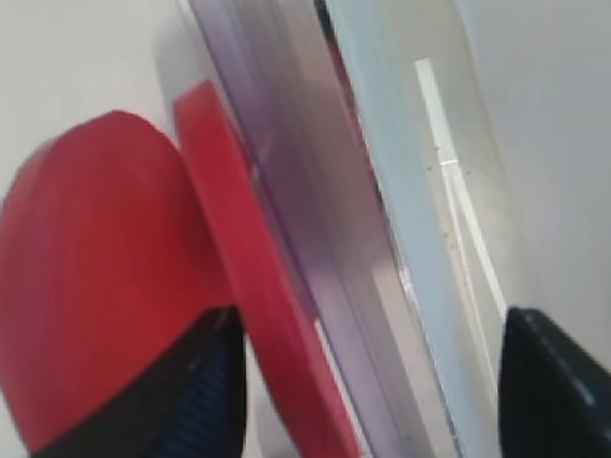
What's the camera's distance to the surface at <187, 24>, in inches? 6.6
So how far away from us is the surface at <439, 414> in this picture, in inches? 8.8
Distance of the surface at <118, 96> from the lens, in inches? 7.1
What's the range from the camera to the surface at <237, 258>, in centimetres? 11.0
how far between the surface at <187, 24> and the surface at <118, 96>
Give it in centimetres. 2.7
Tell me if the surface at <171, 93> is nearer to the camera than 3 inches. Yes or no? No
